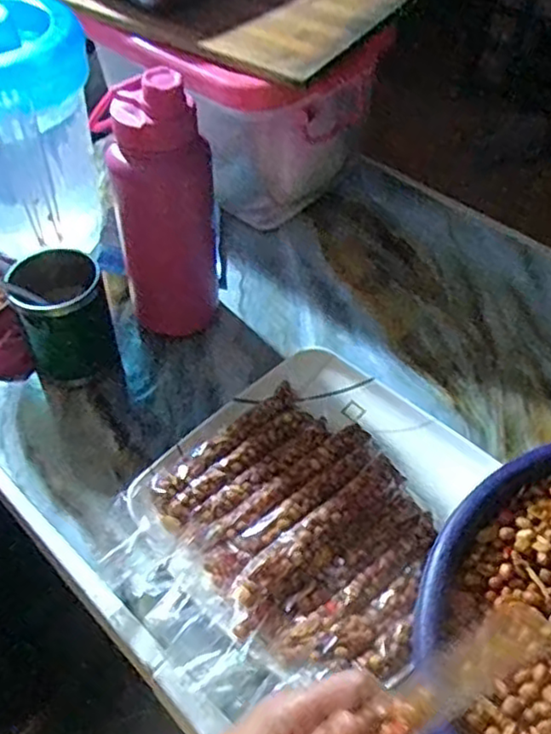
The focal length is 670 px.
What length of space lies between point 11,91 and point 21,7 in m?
0.120

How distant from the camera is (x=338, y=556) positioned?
0.512 m

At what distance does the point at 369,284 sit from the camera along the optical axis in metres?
0.741

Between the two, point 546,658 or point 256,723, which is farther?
point 546,658

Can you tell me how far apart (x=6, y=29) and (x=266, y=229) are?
1.125ft

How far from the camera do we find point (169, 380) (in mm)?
665

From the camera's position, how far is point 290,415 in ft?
1.994

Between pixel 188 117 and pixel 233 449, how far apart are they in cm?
27.6

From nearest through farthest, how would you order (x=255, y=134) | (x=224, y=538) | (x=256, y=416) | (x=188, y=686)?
(x=188, y=686) → (x=224, y=538) → (x=256, y=416) → (x=255, y=134)

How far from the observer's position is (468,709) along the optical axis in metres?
0.378

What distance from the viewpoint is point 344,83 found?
69.3cm

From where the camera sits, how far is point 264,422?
600mm

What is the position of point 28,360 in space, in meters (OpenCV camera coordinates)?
(-0.247, -0.006, 0.666)

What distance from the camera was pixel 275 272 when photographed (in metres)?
0.758

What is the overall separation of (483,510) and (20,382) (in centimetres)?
44.6

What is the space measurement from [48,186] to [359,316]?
1.136ft

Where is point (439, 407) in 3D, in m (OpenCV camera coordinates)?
(0.155, 0.038, 0.640)

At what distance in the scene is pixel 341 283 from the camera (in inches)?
29.48

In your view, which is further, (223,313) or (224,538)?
(223,313)

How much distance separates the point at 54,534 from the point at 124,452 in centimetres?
9.5

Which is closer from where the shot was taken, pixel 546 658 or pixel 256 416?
pixel 546 658

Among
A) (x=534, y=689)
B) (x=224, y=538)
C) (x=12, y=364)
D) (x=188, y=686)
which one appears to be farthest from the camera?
(x=12, y=364)

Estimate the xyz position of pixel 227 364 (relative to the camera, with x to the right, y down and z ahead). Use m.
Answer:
(-0.048, -0.002, 0.675)
